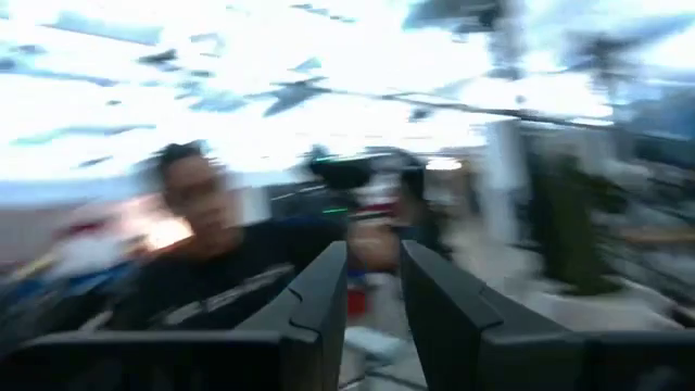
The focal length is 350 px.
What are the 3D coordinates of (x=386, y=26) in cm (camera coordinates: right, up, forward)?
(38.8, 162.6, 340.0)

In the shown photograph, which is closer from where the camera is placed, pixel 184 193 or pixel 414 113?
pixel 184 193

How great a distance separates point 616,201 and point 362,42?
2.484 metres

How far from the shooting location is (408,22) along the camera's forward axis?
3401 mm

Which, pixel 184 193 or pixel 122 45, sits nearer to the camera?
pixel 184 193

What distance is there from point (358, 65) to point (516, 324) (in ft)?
12.167

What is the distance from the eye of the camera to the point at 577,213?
52.2 centimetres

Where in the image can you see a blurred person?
(207, 261)

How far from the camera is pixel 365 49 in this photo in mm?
3457

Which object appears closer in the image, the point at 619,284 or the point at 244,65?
the point at 619,284

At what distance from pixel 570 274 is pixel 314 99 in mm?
3421

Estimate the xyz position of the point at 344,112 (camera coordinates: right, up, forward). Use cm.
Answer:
(-1.2, 87.4, 375.4)

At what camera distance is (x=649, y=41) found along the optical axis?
2879 mm

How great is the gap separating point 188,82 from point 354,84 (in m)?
1.600

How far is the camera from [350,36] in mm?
3368

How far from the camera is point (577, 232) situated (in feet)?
1.720

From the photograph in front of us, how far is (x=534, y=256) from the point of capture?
27.42 inches

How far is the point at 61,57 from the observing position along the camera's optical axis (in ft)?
9.539
